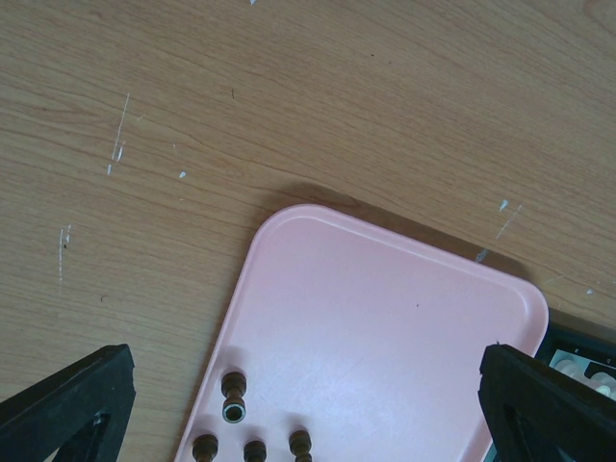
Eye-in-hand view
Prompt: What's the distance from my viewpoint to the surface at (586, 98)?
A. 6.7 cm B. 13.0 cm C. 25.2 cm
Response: C. 25.2 cm

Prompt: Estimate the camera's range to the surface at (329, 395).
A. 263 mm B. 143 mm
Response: A. 263 mm

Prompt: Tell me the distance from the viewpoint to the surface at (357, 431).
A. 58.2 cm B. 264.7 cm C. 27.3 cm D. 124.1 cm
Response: C. 27.3 cm

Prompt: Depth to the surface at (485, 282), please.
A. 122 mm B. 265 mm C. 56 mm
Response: B. 265 mm

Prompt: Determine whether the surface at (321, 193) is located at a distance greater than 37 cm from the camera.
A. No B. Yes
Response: A. No

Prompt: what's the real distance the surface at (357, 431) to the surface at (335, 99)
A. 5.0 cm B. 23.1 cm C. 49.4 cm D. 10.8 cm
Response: B. 23.1 cm

